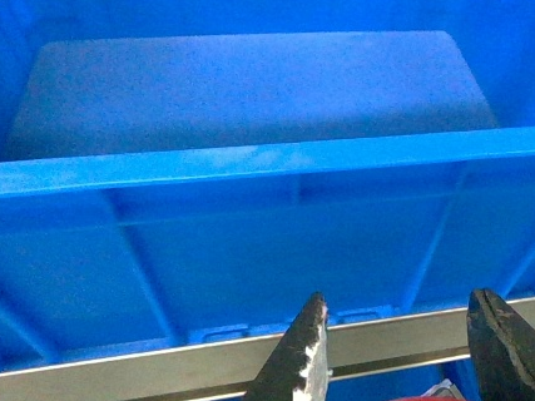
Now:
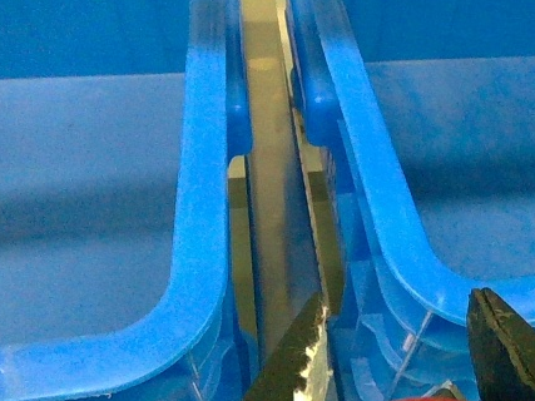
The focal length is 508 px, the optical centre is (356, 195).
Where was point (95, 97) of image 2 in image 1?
[370, 43]
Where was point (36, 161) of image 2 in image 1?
[348, 88]
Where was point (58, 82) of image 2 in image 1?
[338, 32]
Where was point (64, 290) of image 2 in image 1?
hidden
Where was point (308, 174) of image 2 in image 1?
out of view
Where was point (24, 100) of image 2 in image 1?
[319, 45]
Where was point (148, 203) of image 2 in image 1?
[442, 119]
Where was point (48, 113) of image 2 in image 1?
[341, 54]
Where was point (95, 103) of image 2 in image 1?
[372, 48]
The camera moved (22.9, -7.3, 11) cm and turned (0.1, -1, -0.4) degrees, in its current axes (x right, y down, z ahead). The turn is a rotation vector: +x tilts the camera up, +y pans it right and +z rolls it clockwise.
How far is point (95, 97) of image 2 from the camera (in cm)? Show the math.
Match in image 1: (370, 43)
Lens distortion: small
Without the rotation = (370, 43) rotated by (-0.1, 1, 0.4) degrees = (380, 44)
Disparity in x = 380 - 95 = 285 px
Pixels from centre = 380 - 356 = 24 px
Depth = (focal length * move right - pixels from centre * move ahead) / disparity = (508 * 22.9 - 24 * 11) / 285 = (11633.2 - 264) / 285 = 11369.2 / 285 = 39.9 cm
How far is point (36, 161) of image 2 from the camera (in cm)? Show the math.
Match in image 1: (348, 88)
Lens distortion: small
Without the rotation = (348, 88) rotated by (-0.1, 1, 0.4) degrees = (358, 89)
Disparity in x = 358 - 36 = 322 px
Pixels from centre = 358 - 356 = 2 px
Depth = (focal length * move right - pixels from centre * move ahead) / disparity = (508 * 22.9 - 2 * 11) / 322 = (11633.2 - 22) / 322 = 11611.2 / 322 = 36.1 cm
